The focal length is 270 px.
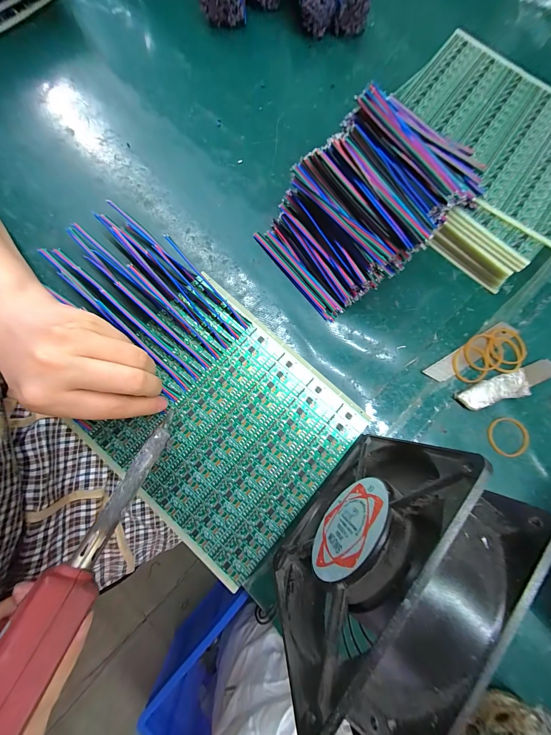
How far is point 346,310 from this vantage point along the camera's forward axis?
9.55 inches

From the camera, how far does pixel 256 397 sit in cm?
22.4

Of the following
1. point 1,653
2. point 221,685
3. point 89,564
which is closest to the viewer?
point 1,653

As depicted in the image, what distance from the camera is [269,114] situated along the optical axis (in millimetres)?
283

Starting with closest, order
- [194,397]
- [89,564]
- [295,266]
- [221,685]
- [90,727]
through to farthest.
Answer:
[89,564] < [194,397] < [295,266] < [221,685] < [90,727]

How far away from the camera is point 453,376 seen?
23.7 cm

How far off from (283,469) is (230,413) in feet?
0.202

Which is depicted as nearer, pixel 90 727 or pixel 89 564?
pixel 89 564

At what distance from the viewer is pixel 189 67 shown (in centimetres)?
28.7

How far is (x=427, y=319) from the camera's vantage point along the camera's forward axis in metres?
0.245

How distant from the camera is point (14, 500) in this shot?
21.0 cm

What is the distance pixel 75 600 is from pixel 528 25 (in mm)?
729

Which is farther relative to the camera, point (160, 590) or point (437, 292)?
point (160, 590)

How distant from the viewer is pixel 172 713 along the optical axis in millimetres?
683

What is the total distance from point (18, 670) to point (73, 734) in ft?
3.961

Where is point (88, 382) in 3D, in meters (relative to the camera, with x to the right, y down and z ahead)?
(-0.110, 0.009, 0.159)

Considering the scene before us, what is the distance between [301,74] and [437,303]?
29.0cm

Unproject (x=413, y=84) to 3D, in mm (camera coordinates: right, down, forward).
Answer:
(132, -272, 259)

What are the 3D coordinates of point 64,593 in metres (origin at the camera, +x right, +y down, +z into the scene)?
(-0.100, 0.107, 0.128)

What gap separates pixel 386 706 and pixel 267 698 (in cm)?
53.9

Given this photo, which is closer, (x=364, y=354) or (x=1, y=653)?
(x=1, y=653)

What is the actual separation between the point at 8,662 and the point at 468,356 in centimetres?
33.7

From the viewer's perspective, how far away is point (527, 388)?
23.4cm
